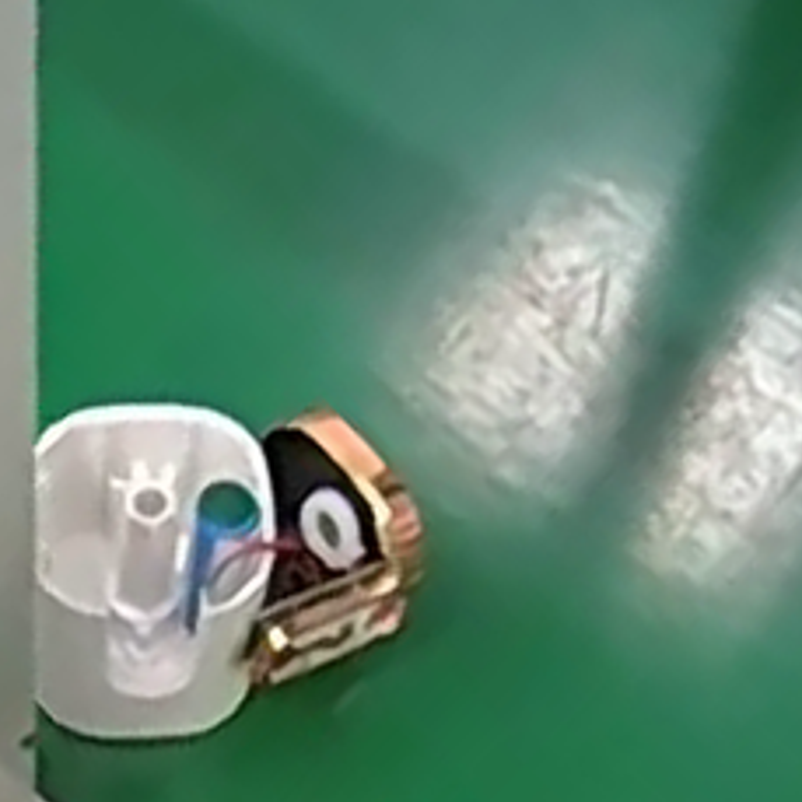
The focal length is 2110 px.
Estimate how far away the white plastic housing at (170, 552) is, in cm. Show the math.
Endpoints: (156, 404), (156, 742)
True size ≈ 7.9 cm
Apparent size = 742 - 404 = 338 px
Depth = focal length · true size / apparent size = 2110 · 7.9 / 338 = 49.3 cm
